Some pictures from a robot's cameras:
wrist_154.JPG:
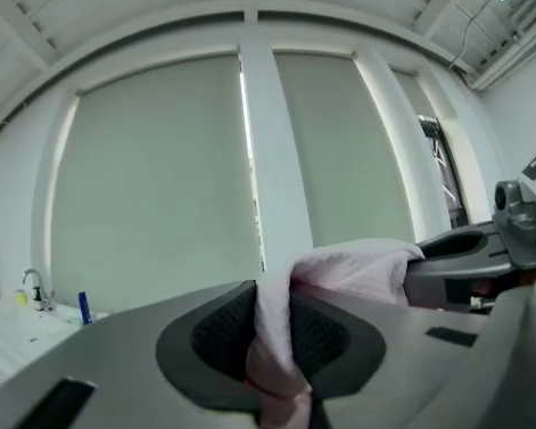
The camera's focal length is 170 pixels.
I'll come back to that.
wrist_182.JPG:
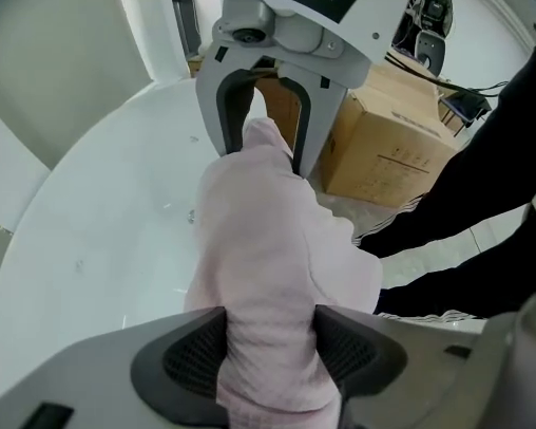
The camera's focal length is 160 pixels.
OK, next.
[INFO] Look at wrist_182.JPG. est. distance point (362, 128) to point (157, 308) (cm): 93.7
